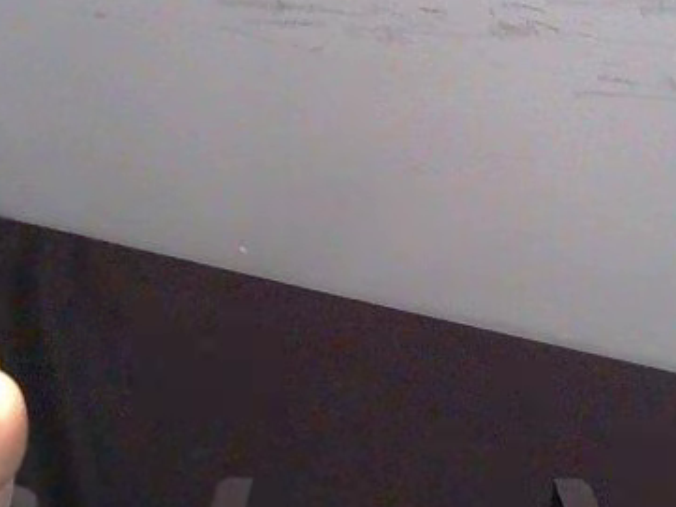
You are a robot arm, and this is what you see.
The camera is separated from the spot at pixel (622,414) by 14 inches.
A straight line from the spot at pixel (469,79) to the spot at pixel (205,332) would be 7 inches long.
In terms of distance to the camera, between the spot at pixel (409,6) and the spot at pixel (302,143) the larger belongs to the spot at pixel (302,143).
Looking through the camera, the spot at pixel (469,79) is about 14 inches away.
The spot at pixel (321,86) lies at roughly 15 inches from the camera.
The spot at pixel (205,332) appears at a camera distance of 16 inches.
